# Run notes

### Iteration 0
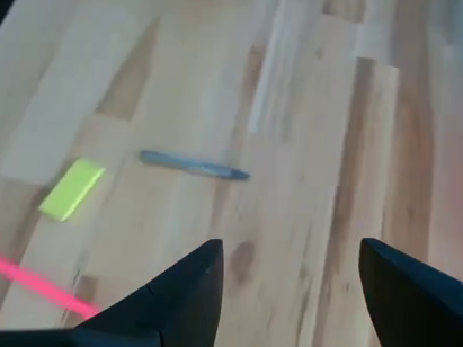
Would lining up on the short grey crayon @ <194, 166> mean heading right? No.

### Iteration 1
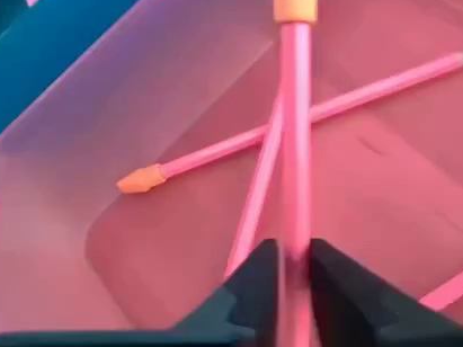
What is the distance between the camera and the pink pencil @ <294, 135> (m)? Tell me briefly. The pink pencil @ <294, 135> is at a depth of 0.098 meters.

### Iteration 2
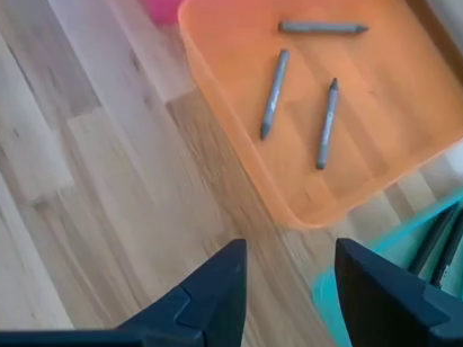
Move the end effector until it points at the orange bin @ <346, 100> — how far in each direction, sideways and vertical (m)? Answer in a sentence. You point straight at the orange bin @ <346, 100> after moving 0.068 meters to the right and 0.015 meters up.

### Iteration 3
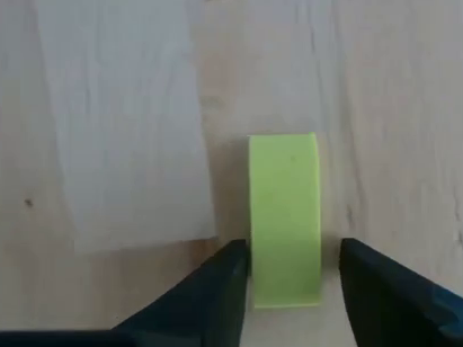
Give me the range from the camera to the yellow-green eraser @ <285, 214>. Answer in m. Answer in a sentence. As far as I can tell, the yellow-green eraser @ <285, 214> is 0.092 meters from the camera.
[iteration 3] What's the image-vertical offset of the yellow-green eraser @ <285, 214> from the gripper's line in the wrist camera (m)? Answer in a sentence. In the gripper frame, the vertical correction needed to align with the yellow-green eraser @ <285, 214> is 0.018 meters up.
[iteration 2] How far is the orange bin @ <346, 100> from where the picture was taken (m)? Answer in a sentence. Along the camera's viewing axis, the orange bin @ <346, 100> is 0.339 meters out.
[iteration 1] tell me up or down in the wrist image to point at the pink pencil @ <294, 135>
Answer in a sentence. Seen from the hand camera, aiming at the pink pencil @ <294, 135> calls for a shift up.
